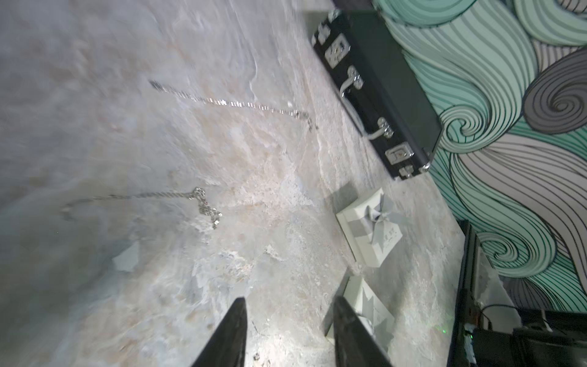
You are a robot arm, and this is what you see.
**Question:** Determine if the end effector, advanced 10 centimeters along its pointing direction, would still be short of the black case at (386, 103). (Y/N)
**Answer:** Y

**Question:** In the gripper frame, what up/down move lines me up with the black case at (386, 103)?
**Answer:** 5.0 centimeters up

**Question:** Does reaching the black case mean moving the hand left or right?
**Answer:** right

